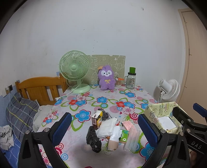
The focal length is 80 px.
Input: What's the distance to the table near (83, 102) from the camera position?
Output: 49.7 centimetres.
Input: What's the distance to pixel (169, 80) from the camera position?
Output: 71.4 centimetres.
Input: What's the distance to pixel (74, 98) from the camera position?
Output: 53.5 centimetres.
